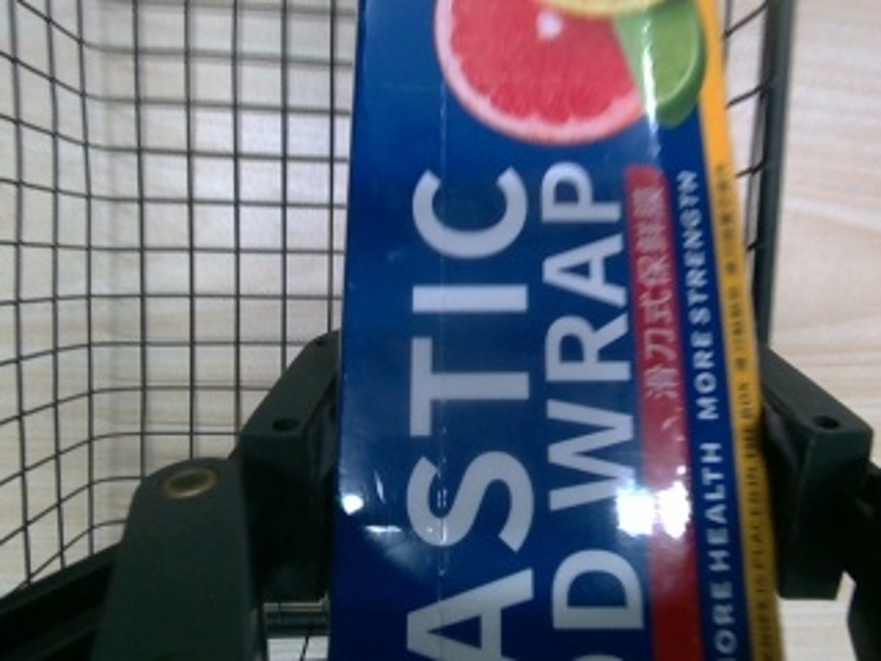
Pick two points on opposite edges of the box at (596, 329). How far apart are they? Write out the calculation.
Real span: about 5.0 cm
Edges: (345, 329), (750, 329)
Span in pixels = 750 - 345 = 405 px
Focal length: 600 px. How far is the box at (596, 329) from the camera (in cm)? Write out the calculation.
Depth = focal length * real span / span in pixels = 600 * 5.0 / 405 = 7.4 cm
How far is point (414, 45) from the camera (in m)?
0.08
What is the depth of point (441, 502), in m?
0.07
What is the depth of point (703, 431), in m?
0.07
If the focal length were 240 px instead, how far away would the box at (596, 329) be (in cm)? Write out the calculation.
Depth = focal length * real span / span in pixels = 240 * 5.0 / 405 = 3.0 cm
